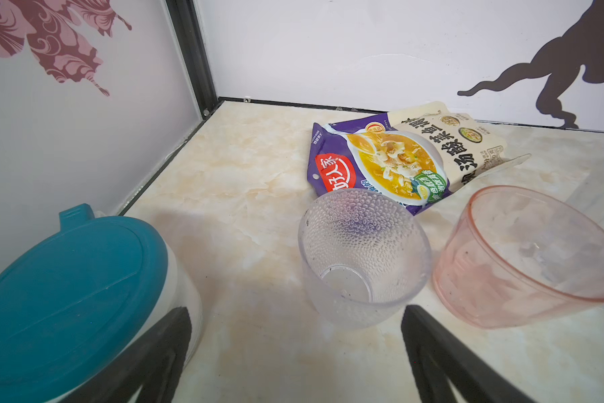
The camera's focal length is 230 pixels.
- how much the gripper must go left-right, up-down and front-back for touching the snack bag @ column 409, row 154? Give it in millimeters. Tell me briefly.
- Travel 145 millimetres right, 2 millimetres up and 202 millimetres forward.
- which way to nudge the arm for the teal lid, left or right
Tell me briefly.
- Going by the photo, left.
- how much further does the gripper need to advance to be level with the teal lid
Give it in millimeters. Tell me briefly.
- 7 millimetres ahead.
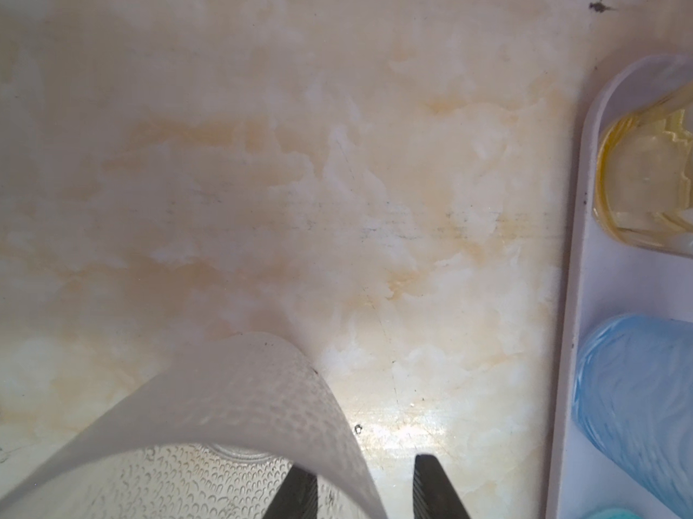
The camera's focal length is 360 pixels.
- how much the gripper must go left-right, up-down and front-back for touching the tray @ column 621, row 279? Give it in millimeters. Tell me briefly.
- Travel 127 millimetres right, 7 millimetres up and 93 millimetres forward.
